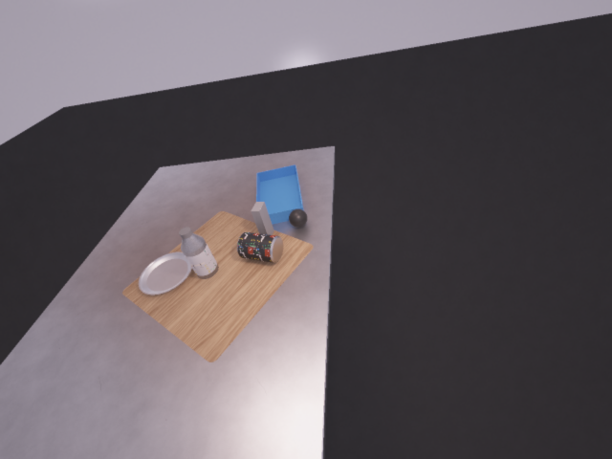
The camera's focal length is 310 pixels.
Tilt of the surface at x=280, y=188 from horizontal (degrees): 0°
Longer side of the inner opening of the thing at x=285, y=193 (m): 0.262 m
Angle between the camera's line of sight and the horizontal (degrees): 41°
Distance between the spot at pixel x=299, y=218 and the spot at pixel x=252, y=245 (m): 0.167 m
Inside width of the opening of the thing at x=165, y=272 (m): 0.150 m
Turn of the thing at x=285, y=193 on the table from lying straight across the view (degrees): 84°
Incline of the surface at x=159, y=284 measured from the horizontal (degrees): 0°
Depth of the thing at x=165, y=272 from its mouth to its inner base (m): 0.009 m
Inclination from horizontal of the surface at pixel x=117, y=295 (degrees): 0°
